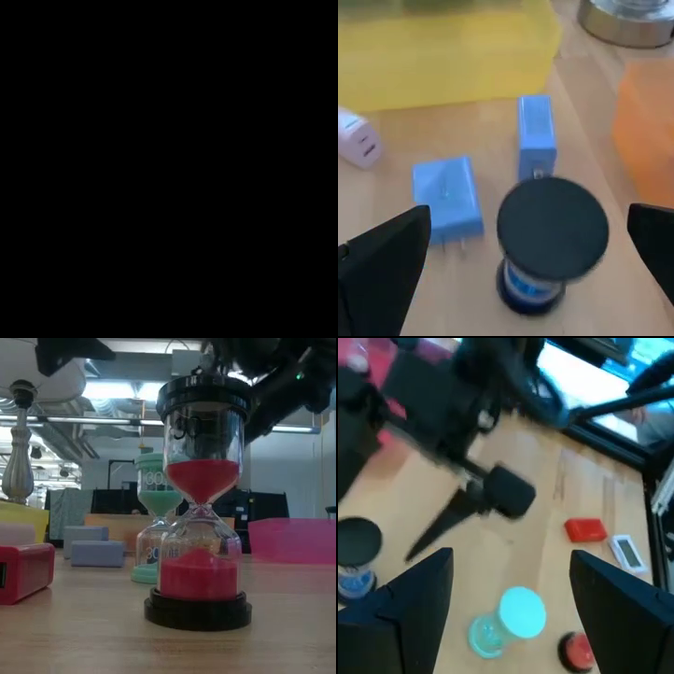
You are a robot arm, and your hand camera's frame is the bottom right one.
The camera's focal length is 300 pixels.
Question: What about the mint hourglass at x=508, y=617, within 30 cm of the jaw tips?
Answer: Yes.

